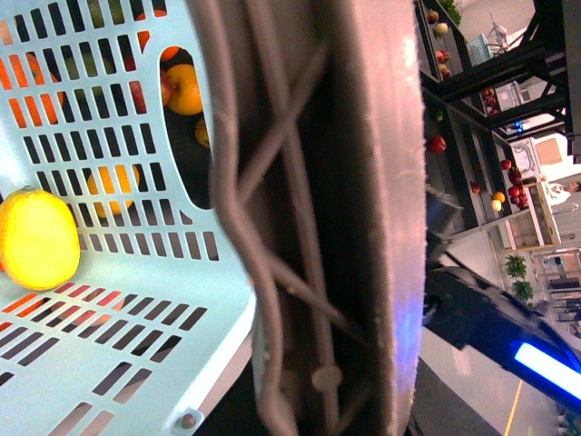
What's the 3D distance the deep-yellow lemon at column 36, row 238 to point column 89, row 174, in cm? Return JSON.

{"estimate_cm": 6.1}

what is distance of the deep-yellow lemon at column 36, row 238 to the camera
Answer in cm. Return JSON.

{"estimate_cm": 27.2}

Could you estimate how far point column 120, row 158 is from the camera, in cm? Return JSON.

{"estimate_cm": 26.7}

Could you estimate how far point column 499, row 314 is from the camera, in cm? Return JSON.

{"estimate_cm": 29.1}

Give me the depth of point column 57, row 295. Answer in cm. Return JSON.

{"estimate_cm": 27.6}

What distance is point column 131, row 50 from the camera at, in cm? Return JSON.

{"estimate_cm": 24.3}

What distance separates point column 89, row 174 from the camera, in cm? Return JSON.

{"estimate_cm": 28.3}

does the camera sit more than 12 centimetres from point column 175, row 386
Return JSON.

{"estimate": true}

